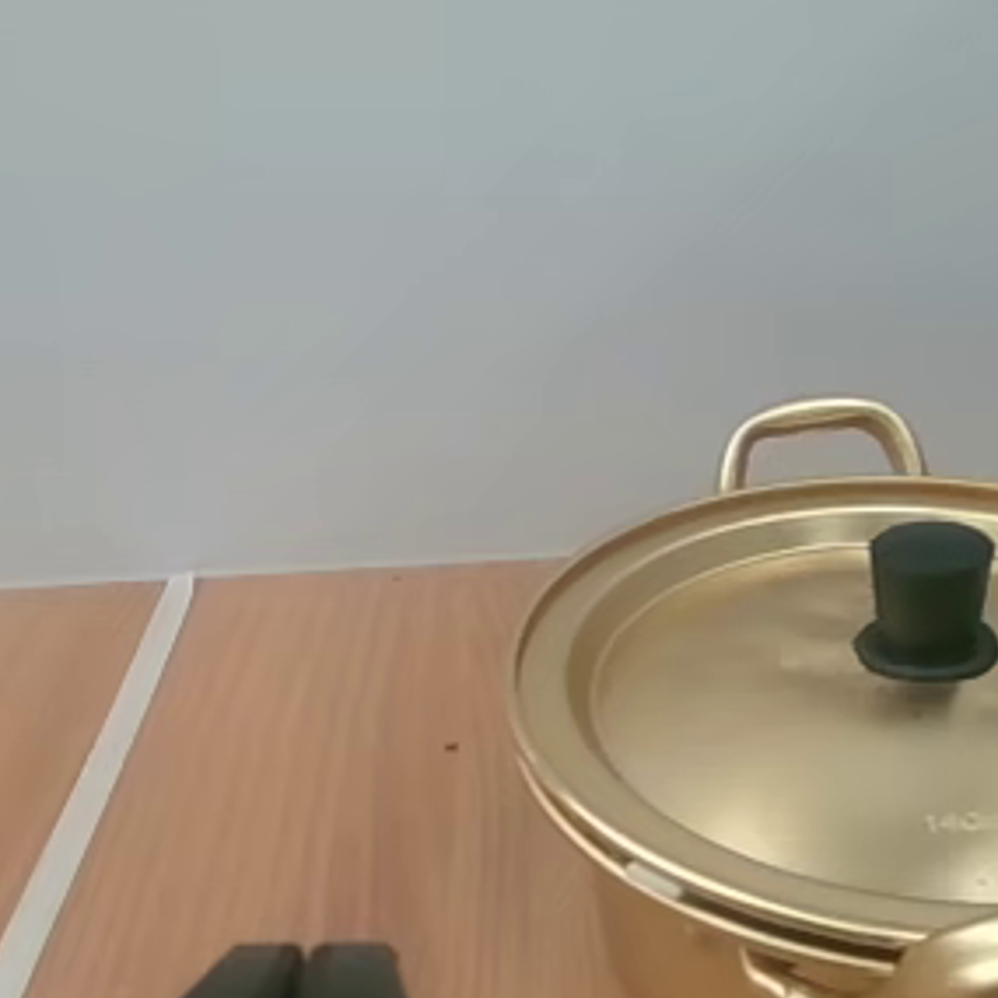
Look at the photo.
- the black knob range from camera (centimeters): 25.8
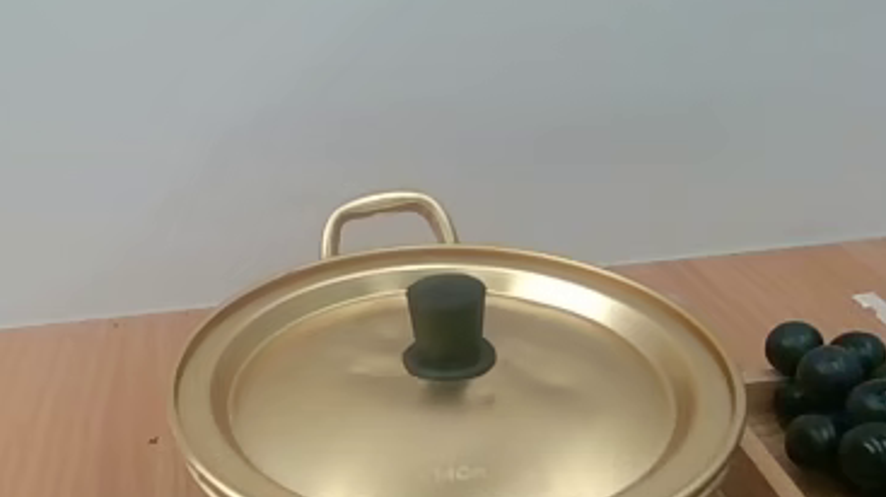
- the black knob range from camera (centimeters): 27.1
